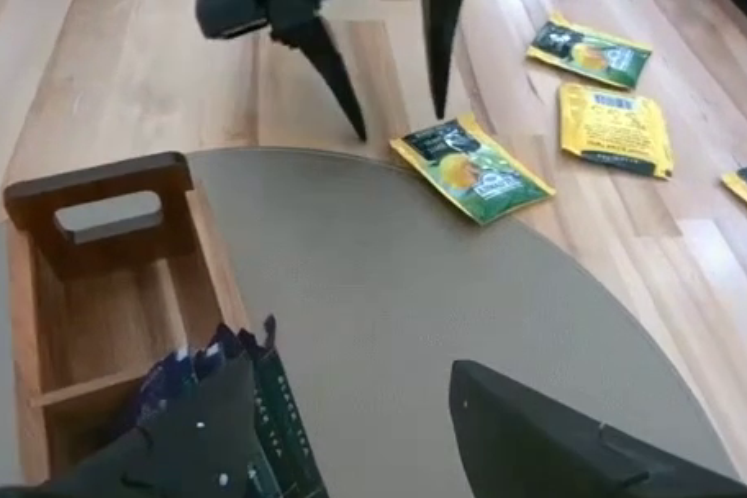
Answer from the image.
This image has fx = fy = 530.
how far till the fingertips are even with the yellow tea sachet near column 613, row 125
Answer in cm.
24.8 cm
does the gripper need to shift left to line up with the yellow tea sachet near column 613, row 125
no
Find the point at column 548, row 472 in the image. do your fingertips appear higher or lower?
higher
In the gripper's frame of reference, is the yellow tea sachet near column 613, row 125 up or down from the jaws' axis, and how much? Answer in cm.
up 3.7 cm
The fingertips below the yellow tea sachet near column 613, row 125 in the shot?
yes
